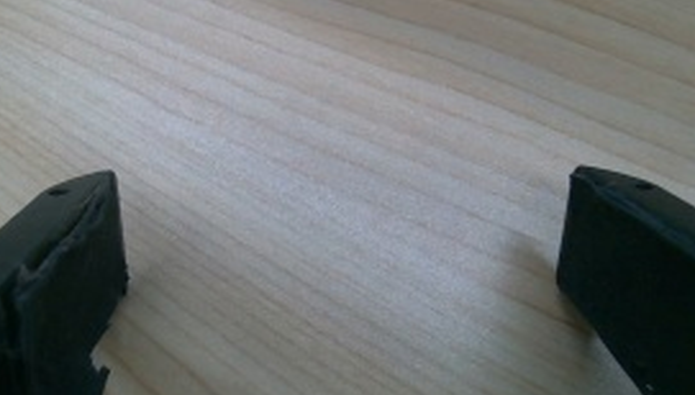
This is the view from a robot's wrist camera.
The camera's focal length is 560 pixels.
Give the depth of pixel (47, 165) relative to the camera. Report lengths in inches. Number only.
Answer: 4.4
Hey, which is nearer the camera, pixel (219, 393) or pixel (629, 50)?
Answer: pixel (219, 393)
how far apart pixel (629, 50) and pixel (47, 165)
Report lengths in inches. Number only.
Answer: 5.3
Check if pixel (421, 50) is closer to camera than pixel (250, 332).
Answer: no
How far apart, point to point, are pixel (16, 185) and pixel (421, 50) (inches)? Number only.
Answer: 3.7
